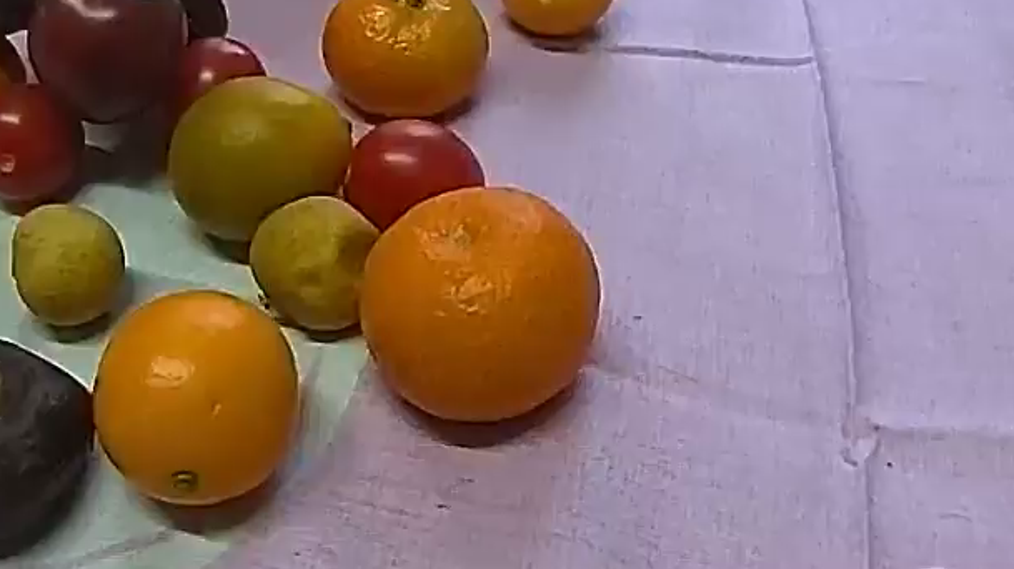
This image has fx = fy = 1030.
[request] Identify the smaller object in real life: the orange fruit at (485, 286) or the small yellow fruit at (69, 265).
[reply] the small yellow fruit
[request] If the orange fruit at (485, 286) were picked up and set down at the small yellow fruit at (69, 265), which way would it have moved across the image: left or right?
[reply] left
